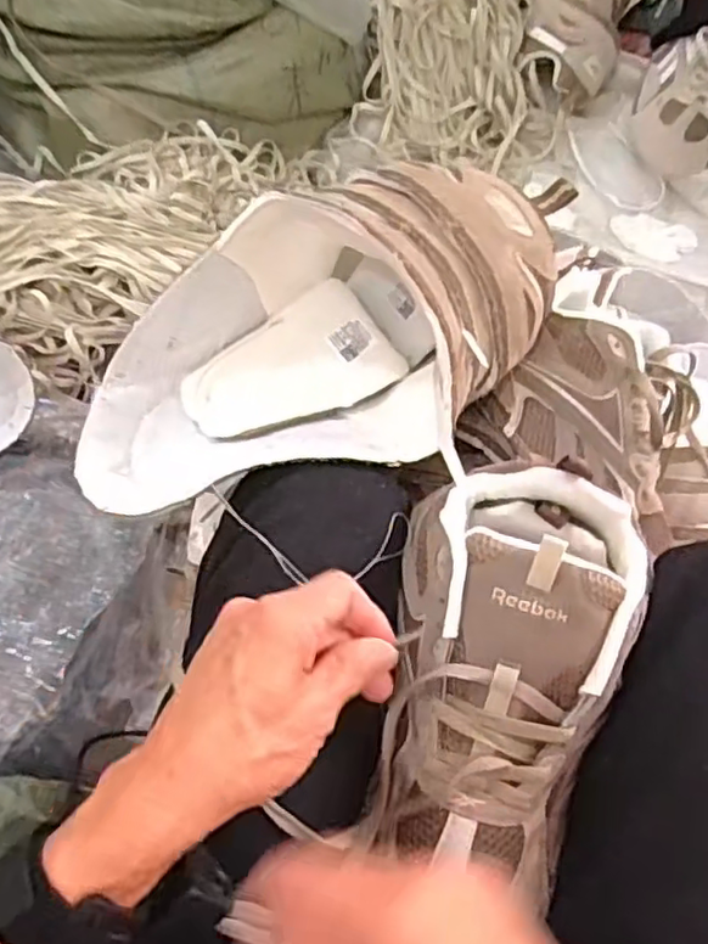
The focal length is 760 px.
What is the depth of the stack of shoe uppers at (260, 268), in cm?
43.6
